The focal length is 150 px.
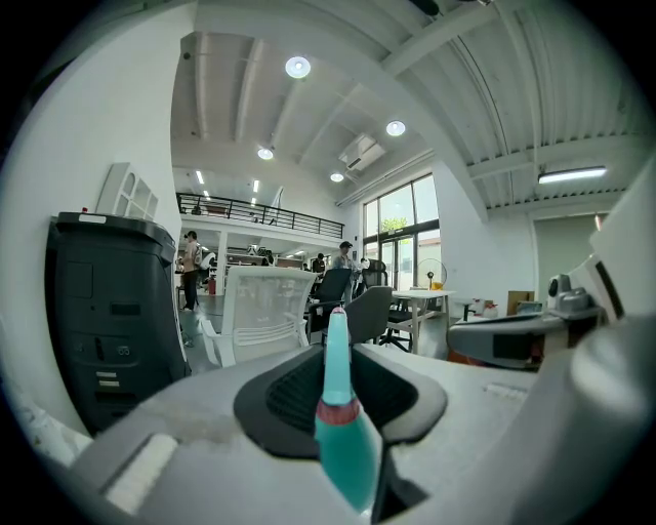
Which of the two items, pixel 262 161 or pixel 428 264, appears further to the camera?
pixel 262 161

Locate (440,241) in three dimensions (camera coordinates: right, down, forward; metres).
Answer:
(2.892, -0.624, 3.604)

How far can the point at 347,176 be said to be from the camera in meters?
5.332

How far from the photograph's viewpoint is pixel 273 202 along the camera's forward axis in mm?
5599

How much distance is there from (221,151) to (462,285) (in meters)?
8.112

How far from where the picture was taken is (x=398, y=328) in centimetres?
129.1

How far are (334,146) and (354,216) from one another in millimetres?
2740

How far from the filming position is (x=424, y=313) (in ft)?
5.529

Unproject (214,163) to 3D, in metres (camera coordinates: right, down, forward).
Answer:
(-3.960, -3.445, 3.946)

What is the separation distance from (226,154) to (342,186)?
473.2cm

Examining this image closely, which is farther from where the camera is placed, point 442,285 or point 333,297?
point 442,285

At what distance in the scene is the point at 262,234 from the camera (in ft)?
16.813

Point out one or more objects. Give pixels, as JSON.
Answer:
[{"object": "bottle", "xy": [338, 411]}]

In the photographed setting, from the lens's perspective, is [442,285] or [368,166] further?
[368,166]

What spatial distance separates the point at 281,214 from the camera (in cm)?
557.3

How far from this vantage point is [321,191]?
6109mm

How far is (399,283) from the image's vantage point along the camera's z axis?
4607mm

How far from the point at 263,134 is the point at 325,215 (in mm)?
3892
